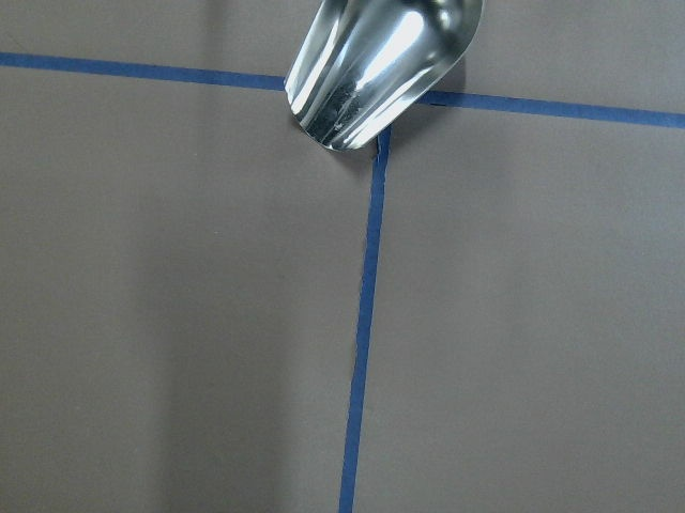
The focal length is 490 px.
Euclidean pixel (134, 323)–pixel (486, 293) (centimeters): 25.7
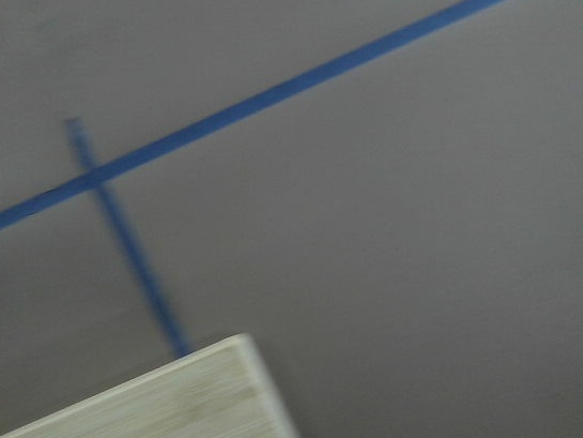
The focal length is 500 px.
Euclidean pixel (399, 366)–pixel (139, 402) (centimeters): 15.4
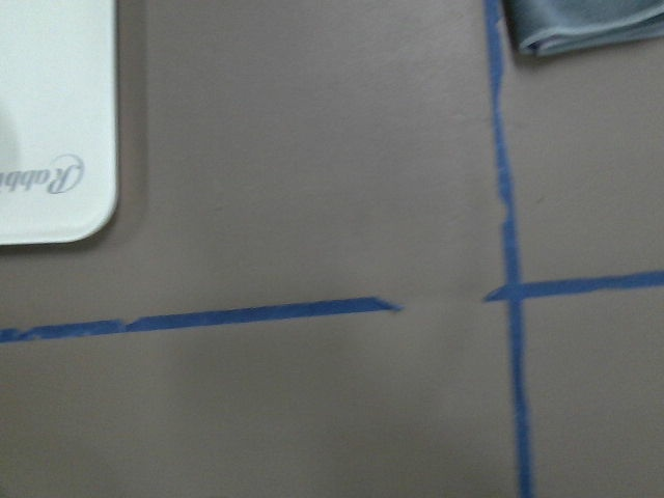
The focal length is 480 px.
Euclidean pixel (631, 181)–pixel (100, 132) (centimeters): 37.5
